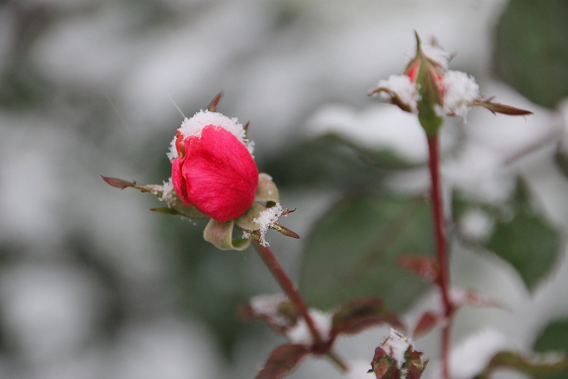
Q1. Determine the physical width of the rose stem at <294, 298>.
A1. 3 mm.

Q2. Measure the snow-covered bud at <435, 90> for me, longest side.
A2. 38 mm.

Q3. From where this photo was taken, how far away is the snow-covered bud at <435, 90>?
A3. 193 mm.

